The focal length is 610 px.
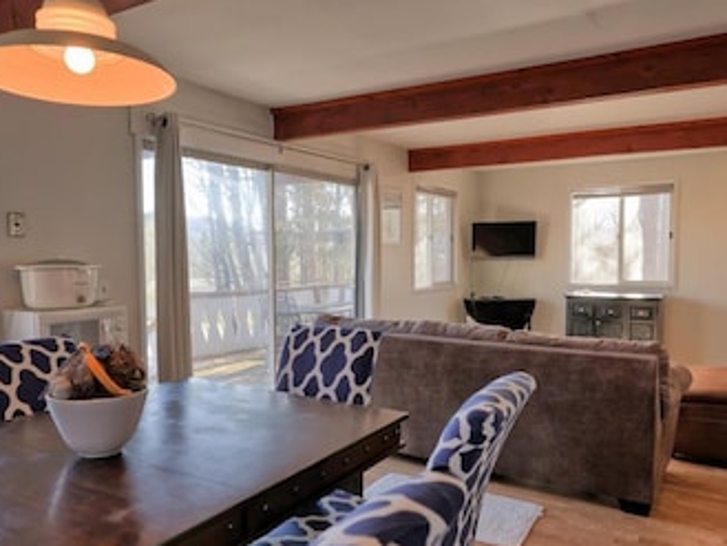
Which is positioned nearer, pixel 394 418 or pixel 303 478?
pixel 303 478

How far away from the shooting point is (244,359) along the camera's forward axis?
15.6ft

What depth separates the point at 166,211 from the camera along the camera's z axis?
149 inches

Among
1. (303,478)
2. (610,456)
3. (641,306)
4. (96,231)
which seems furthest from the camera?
(641,306)

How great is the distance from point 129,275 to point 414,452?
2013mm

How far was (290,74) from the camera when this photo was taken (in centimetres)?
385

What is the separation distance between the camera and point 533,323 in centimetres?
727

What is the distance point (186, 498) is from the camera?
1285 mm

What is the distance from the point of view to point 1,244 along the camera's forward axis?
3.01 metres

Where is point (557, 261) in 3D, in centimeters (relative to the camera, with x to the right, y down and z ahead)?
(227, -12, 712)

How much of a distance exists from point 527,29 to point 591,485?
2.30 meters

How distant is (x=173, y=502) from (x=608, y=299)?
599 cm

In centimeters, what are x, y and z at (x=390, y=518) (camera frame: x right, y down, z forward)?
(3, 30, 74)

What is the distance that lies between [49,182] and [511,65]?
2740mm

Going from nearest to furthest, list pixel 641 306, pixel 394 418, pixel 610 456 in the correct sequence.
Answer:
pixel 394 418 → pixel 610 456 → pixel 641 306

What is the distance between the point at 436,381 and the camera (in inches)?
132

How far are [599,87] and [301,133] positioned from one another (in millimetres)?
2196

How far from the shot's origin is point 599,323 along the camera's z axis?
21.4 feet

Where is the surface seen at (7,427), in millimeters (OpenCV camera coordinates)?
(-1092, 477, 1824)

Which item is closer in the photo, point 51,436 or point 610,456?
point 51,436

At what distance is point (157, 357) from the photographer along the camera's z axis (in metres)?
3.76

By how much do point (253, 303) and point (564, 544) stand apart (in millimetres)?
2932
